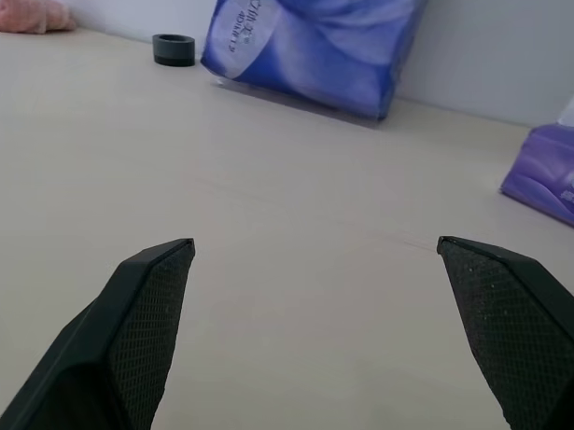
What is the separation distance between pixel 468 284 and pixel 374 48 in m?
0.38

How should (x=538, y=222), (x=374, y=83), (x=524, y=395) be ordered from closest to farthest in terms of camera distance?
1. (x=524, y=395)
2. (x=538, y=222)
3. (x=374, y=83)

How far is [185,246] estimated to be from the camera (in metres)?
0.10

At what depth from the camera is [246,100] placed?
1.503ft

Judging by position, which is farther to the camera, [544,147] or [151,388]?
[544,147]

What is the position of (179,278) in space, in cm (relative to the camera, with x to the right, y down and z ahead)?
(-2.7, 1.6, 9.2)

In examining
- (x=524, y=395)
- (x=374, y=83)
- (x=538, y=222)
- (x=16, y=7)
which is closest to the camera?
(x=524, y=395)

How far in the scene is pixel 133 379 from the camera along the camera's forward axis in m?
0.06

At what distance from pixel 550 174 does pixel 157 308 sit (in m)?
0.34

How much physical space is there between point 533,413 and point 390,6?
434 mm

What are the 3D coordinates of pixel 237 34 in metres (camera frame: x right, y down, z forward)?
(-0.061, -0.224, 0.454)

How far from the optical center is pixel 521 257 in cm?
7.8

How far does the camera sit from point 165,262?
8.0 cm

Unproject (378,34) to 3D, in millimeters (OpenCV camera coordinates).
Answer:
(102, -200, 407)

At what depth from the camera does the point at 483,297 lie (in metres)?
0.08

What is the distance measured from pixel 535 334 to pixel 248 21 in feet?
1.55

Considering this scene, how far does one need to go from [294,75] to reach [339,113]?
75 mm

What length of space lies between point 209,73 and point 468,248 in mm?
535

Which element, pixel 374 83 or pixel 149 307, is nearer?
pixel 149 307

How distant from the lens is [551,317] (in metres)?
0.06

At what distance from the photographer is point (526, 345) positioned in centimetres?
6.8

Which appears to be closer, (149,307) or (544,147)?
(149,307)

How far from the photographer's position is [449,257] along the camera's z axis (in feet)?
0.32
